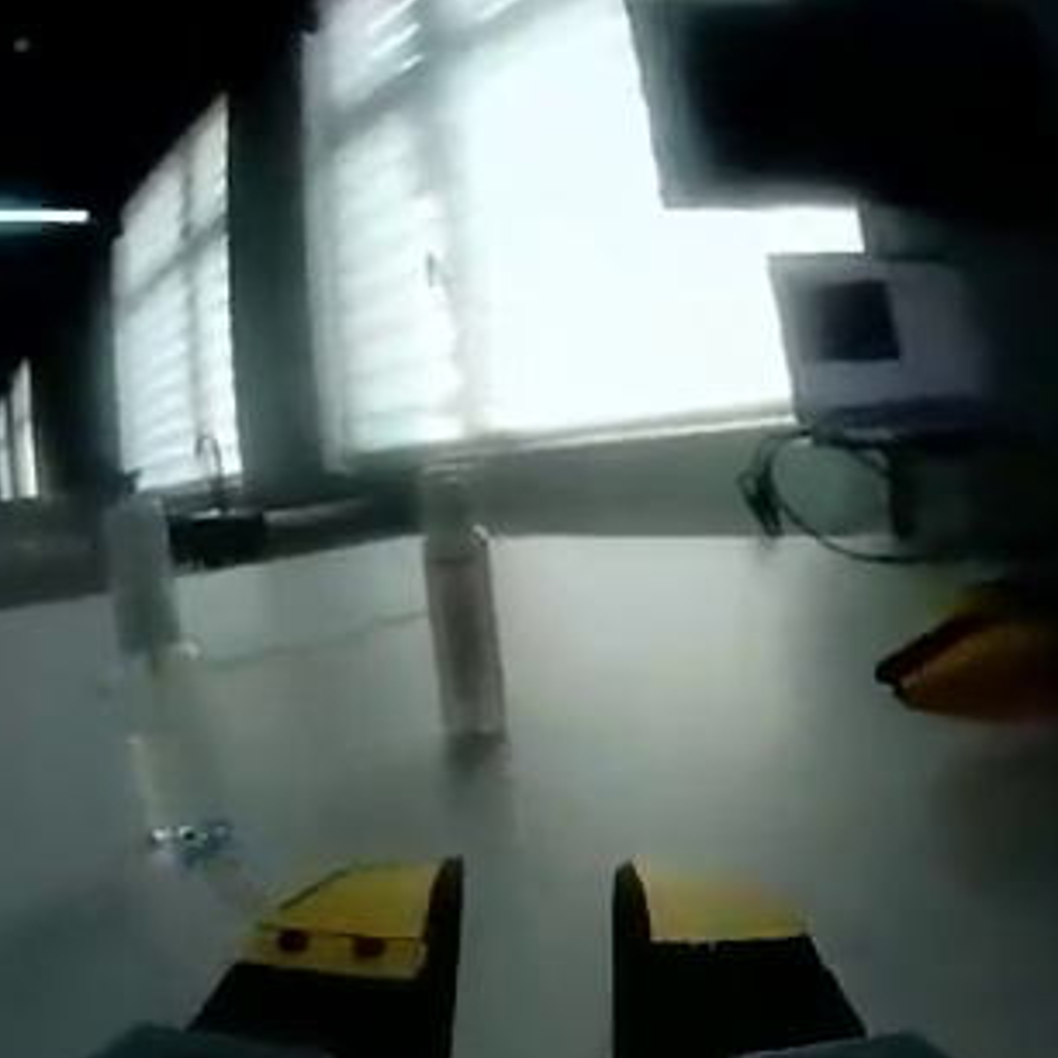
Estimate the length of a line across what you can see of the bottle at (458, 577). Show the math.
Actual size ~ 12.8 cm
Edges: (446, 460), (476, 745)
Apparent size = sqrt((476 - 446)**2 + (745 - 460)**2) = 287 px
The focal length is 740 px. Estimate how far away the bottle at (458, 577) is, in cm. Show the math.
Depth = focal length * actual size / apparent size = 740 * 12.8 / 287 = 33.0 cm
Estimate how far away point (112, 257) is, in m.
3.54
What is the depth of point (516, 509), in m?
1.83
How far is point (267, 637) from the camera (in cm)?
71.3
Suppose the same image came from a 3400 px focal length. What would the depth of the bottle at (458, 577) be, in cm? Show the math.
Depth = focal length * actual size / apparent size = 3400 * 12.8 / 287 = 151.6 cm
